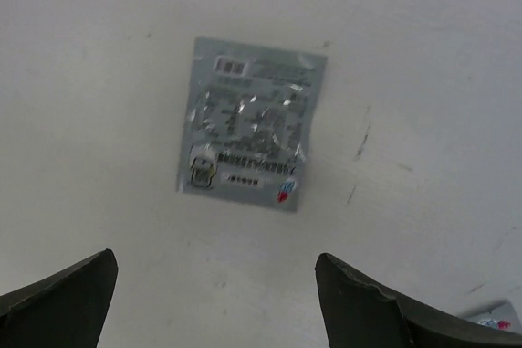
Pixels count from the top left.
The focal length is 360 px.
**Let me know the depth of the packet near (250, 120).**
~9.6 in

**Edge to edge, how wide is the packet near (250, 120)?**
~3.5 in

